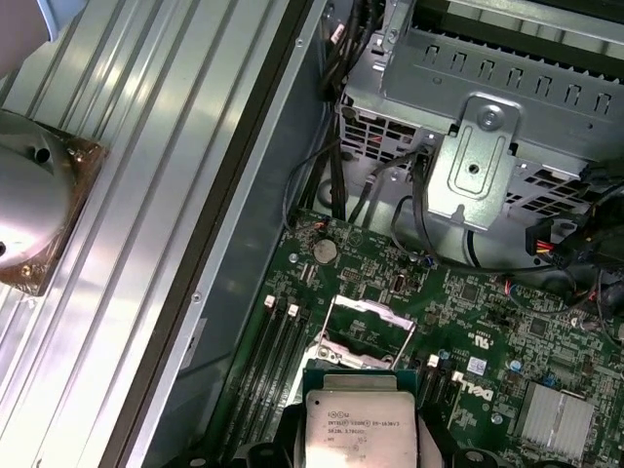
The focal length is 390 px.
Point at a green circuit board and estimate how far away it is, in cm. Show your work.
Position in the image: (473, 331)
Edges: (245, 333), (608, 343)
Size in pixels = sqrt((608 - 245)^2 + (343 - 333)^2) = 363 px
Actual size: about 29.4 cm
Distance from the camera = focal length * actual size / size in pixels = 390 * 29.4 / 363 = 31.6 cm
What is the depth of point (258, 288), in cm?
31.8
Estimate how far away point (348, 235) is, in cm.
32.8
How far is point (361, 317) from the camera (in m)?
0.320
